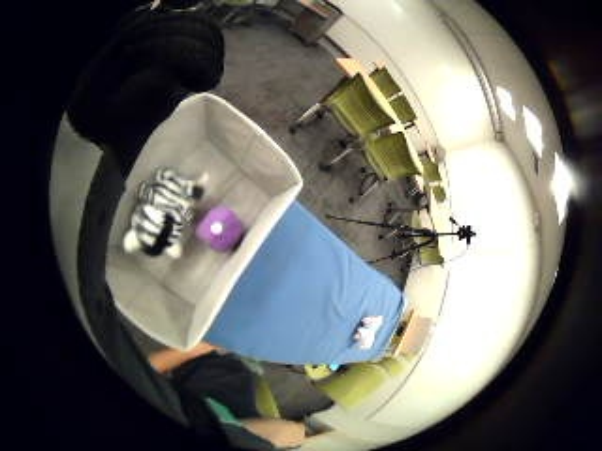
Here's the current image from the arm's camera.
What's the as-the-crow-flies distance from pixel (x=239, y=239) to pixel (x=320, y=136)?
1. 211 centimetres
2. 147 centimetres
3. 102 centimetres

2.

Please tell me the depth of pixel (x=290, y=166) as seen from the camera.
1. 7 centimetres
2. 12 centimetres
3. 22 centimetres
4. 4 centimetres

3.

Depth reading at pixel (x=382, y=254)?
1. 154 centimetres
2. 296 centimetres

1.

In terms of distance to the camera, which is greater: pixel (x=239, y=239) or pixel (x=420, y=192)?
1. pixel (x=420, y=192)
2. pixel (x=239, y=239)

1.

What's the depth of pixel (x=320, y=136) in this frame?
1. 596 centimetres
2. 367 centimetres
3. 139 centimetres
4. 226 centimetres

3.

